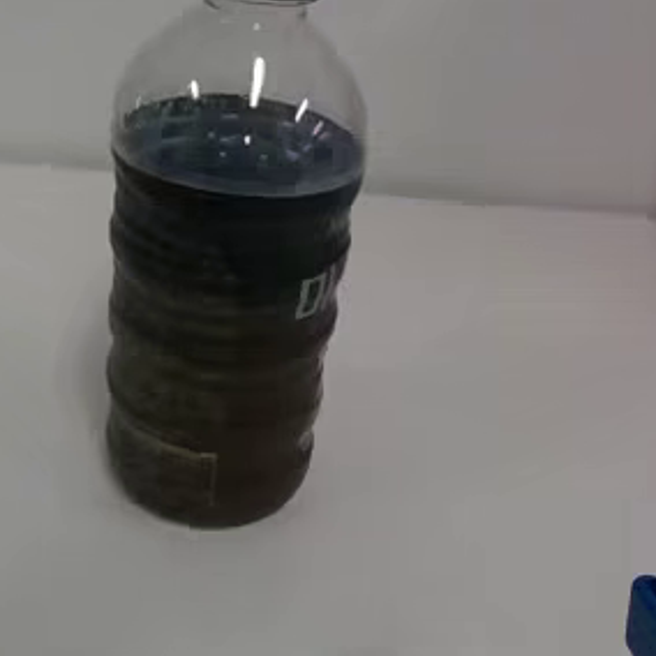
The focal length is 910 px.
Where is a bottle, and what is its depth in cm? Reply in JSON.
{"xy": [241, 158], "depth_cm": 19.7}
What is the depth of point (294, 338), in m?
0.24
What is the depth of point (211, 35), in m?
0.19
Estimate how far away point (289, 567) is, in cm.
27.2
